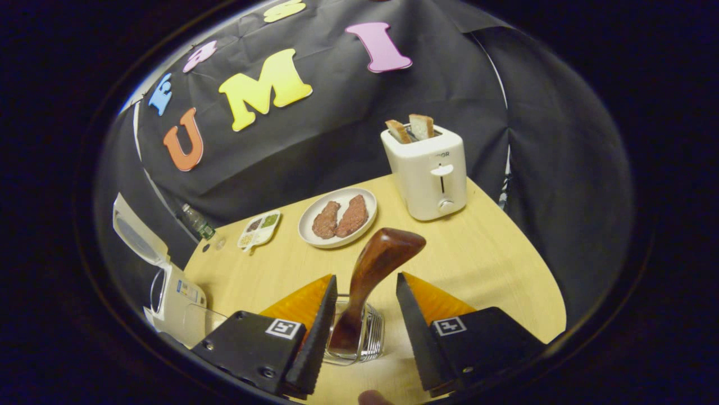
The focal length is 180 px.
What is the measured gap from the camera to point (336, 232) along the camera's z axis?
1.229 feet

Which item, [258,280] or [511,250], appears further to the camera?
[258,280]

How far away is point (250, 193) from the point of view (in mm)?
686

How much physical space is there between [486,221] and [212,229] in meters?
0.807

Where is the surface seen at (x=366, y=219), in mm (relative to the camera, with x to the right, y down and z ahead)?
(13, 32, 388)

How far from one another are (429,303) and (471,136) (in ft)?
2.375

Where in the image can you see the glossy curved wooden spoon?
(371, 281)

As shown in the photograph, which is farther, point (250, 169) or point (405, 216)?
point (250, 169)

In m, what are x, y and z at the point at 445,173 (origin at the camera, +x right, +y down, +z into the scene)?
(0.126, -0.055, 0.243)

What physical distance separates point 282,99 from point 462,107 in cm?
67.1

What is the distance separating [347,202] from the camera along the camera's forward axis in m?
0.473

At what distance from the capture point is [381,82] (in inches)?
19.04

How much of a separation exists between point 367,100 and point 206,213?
3.164 ft

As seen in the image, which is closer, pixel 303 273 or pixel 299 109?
pixel 303 273

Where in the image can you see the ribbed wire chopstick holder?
(359, 338)

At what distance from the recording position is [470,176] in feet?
2.165

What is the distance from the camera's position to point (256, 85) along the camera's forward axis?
0.453 m

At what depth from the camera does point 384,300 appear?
0.746ft

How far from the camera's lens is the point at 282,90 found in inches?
19.07
